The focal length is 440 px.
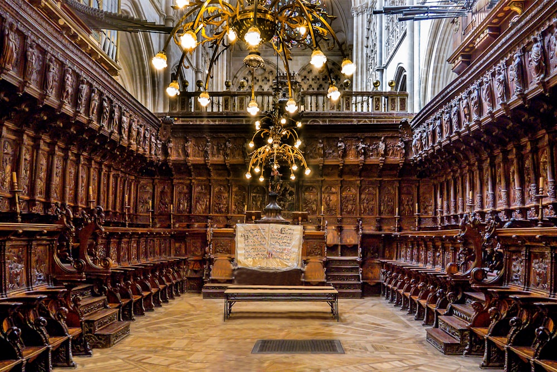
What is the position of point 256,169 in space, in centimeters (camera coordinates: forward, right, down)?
(1249, -62, -47)

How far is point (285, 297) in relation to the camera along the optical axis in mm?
7844

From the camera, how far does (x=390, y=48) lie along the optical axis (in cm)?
2161

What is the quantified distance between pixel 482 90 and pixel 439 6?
4575mm

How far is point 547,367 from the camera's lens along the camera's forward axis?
156 inches

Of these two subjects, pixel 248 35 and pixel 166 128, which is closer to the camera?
pixel 248 35

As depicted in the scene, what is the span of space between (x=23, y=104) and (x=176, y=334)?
418cm

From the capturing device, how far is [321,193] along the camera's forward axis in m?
14.4

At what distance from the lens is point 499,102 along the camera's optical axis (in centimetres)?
716

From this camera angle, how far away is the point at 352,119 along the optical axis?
15539 mm

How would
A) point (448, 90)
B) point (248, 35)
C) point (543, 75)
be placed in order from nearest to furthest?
point (248, 35), point (543, 75), point (448, 90)

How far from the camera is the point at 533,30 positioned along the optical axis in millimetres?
6293

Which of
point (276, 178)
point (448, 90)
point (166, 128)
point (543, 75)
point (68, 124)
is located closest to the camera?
point (543, 75)

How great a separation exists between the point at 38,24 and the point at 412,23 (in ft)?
46.1

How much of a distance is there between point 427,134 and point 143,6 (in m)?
11.7

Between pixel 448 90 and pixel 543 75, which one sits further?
pixel 448 90

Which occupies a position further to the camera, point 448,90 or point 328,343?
point 448,90

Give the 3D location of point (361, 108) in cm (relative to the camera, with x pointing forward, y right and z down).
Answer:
(1673, 314, -292)

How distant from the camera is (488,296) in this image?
5500mm

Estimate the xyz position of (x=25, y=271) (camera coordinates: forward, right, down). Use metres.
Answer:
(5.18, -2.95, 1.00)

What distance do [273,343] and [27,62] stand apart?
5.32 meters

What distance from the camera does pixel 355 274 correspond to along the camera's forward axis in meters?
12.0

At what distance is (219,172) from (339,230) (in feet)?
14.1
